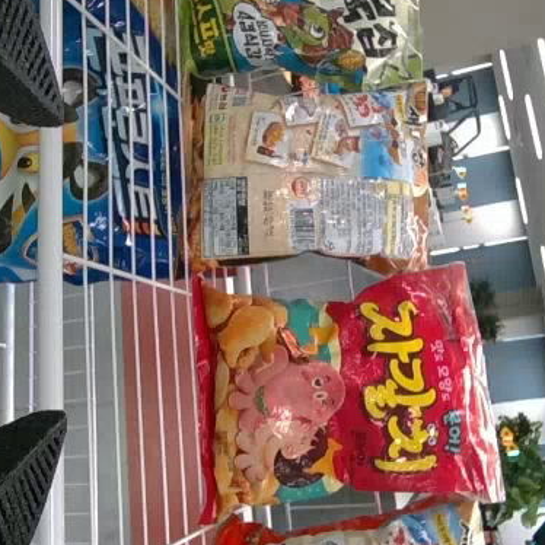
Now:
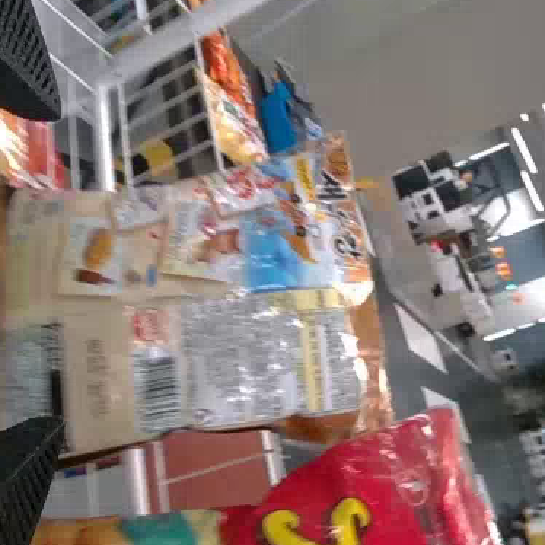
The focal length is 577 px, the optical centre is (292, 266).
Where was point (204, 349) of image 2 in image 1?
[331, 207]
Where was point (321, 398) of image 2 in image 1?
[393, 247]
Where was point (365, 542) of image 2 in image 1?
[414, 322]
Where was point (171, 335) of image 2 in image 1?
[312, 196]
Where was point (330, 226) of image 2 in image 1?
[411, 143]
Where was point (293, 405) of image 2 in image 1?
[377, 248]
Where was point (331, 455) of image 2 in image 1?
[394, 279]
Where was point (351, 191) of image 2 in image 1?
[425, 122]
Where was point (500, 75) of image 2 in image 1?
[507, 6]
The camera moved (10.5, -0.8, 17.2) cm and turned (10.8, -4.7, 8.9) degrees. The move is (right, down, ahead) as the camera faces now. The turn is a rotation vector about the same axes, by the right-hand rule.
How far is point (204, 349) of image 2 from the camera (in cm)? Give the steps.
In image 1: (331, 207)
Lens distortion: small
With the camera's turn undone = (331, 207) rotated by (-10.8, 4.7, -8.9) degrees = (377, 307)
Parallax in x = 377 - 204 = 173 px
Pixels from centre = 377 - 292 = 85 px
Depth = (focal length × move right - pixels from centre × move ahead) / parallax = (577 × 10.5 - 85 × 17.2) / 173 = (6058.5 - 1462) / 173 = 4596.5 / 173 = 26.6 cm
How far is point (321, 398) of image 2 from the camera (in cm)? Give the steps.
In image 1: (393, 247)
Lens distortion: small
With the camera's turn undone = (393, 247) rotated by (-10.8, 4.7, -8.9) degrees = (448, 337)
Parallax in x = 448 - 321 = 127 px
Pixels from centre = 448 - 292 = 156 px
Depth = (focal length × move right - pixels from centre × move ahead) / parallax = (577 × 10.5 - 156 × 17.2) / 127 = (6058.5 - 2683.2) / 127 = 3375.3 / 127 = 26.6 cm
